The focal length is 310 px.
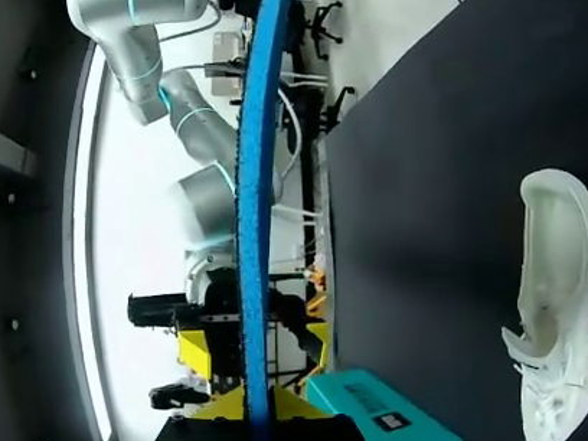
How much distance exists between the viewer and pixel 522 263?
309 millimetres

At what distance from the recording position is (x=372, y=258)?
704 millimetres

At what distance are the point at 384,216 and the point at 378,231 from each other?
42 mm

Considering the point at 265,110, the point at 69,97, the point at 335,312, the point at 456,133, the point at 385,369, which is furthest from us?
the point at 69,97

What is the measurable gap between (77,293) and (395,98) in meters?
3.038

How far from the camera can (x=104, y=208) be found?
2.844m

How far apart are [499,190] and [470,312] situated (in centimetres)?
18.4

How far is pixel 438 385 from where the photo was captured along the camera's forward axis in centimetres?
43.3

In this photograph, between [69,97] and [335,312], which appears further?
[69,97]

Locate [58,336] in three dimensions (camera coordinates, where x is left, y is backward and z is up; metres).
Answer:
(2.355, -2.210, -1.075)

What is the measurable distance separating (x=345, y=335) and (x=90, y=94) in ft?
11.546

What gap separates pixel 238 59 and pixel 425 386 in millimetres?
2427

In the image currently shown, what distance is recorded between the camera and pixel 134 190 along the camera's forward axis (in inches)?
115.34

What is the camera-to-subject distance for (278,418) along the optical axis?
0.079m

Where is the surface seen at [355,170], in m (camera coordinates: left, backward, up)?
(-0.162, -0.792, 0.134)

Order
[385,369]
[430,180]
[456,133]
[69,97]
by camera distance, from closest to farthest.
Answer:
[456,133], [430,180], [385,369], [69,97]

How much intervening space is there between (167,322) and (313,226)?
6.109ft

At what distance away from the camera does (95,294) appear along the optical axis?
8.936 feet

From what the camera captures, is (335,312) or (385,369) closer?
(385,369)

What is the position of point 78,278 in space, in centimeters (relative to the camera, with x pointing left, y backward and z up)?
(209.8, -239.9, -49.8)

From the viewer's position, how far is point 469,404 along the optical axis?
0.353 meters

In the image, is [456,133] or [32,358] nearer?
[456,133]

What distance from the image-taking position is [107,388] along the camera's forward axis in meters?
2.601
